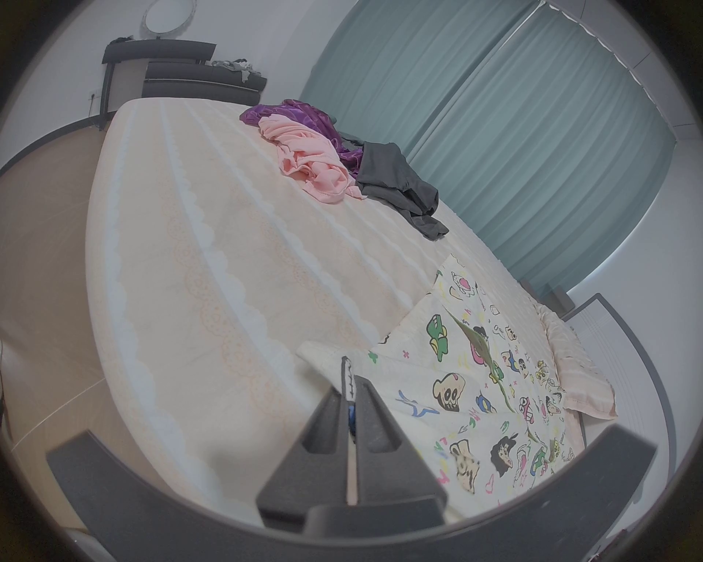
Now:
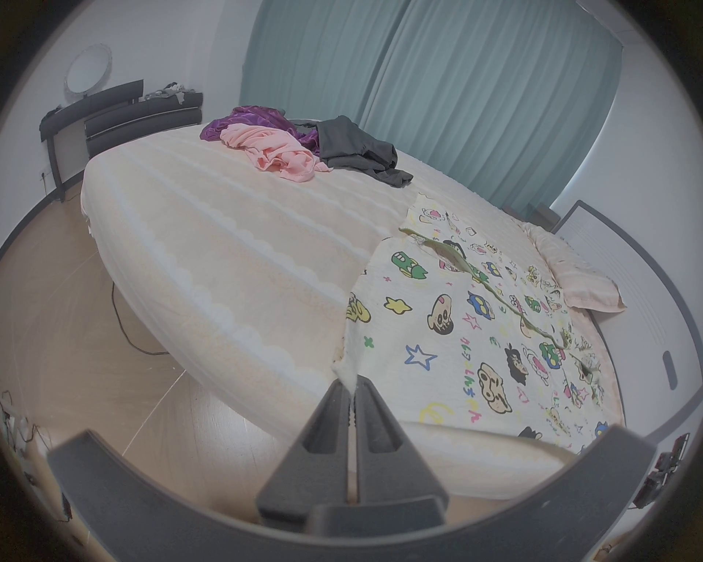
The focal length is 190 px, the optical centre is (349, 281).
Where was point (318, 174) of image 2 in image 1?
[347, 199]
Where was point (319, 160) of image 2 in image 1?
[354, 183]
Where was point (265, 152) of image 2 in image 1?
[296, 154]
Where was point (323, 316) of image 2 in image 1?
[282, 435]
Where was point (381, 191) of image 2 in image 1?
[413, 240]
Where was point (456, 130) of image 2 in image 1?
[497, 192]
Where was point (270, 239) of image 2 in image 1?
[249, 278]
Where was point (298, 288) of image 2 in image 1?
[258, 377]
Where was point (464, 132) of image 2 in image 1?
[504, 196]
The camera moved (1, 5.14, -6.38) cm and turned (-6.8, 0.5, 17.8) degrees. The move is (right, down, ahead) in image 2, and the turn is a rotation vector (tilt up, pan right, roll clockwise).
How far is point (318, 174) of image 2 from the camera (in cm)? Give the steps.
In image 1: (347, 199)
Lens distortion: too large to triangulate
Depth by eye ≈ 36.4 cm
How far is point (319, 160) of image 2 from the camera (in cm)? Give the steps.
In image 1: (354, 183)
Lens distortion: too large to triangulate
Depth by eye ≈ 39.3 cm
